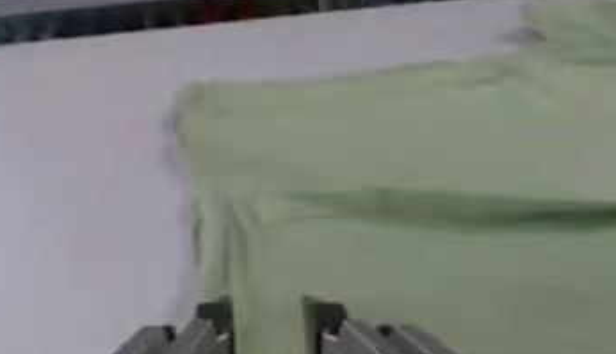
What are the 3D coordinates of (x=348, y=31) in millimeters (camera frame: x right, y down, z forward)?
(40, -154, 631)

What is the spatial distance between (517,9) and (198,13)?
0.83 meters

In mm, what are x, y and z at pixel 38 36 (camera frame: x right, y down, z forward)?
(-625, -326, 1290)

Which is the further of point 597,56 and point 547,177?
point 597,56

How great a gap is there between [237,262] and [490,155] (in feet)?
0.66

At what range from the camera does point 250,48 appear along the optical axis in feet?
1.96

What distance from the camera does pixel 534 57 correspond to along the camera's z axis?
1.775ft

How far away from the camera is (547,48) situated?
1.876 ft

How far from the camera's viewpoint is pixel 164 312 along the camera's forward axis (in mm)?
294

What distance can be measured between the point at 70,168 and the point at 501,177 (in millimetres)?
297

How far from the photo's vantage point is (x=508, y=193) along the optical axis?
370mm

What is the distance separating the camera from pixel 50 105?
1.621 ft

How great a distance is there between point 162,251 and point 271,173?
0.10 metres

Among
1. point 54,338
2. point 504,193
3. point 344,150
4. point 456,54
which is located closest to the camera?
point 54,338

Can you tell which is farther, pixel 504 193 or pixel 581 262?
pixel 504 193

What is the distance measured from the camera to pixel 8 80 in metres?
0.54

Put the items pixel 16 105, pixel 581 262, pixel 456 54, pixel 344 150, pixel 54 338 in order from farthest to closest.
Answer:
1. pixel 456 54
2. pixel 16 105
3. pixel 344 150
4. pixel 581 262
5. pixel 54 338

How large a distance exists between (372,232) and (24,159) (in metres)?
0.27

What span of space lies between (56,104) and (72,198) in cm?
15.5

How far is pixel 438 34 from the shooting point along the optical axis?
61.6 cm

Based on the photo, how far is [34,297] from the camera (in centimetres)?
30.2

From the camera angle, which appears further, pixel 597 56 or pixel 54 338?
pixel 597 56

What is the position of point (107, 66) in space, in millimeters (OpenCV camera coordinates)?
(-201, -110, 566)
